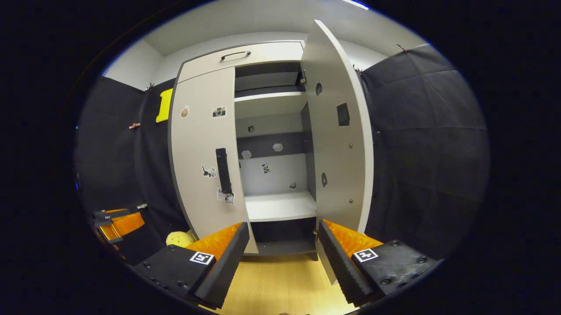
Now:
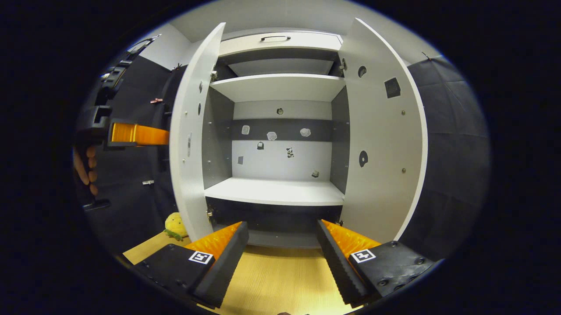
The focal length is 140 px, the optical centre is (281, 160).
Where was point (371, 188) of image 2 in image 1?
[331, 207]
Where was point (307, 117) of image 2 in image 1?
[277, 132]
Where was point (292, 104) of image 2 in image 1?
[262, 121]
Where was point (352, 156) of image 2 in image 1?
[317, 175]
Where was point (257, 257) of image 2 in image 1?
[252, 264]
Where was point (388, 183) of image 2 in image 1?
[342, 207]
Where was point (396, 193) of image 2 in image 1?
[348, 218]
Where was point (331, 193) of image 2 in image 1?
[306, 204]
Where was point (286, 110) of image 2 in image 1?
[257, 127]
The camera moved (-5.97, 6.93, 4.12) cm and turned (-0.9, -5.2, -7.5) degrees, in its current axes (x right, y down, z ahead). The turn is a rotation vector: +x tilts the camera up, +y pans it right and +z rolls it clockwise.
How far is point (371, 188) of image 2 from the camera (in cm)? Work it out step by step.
In image 1: (331, 207)
Lens distortion: too large to triangulate
Depth by eye ≈ 24.4 cm
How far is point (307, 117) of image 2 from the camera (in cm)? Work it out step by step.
In image 1: (277, 132)
Lens distortion: too large to triangulate
Depth by eye ≈ 65.0 cm
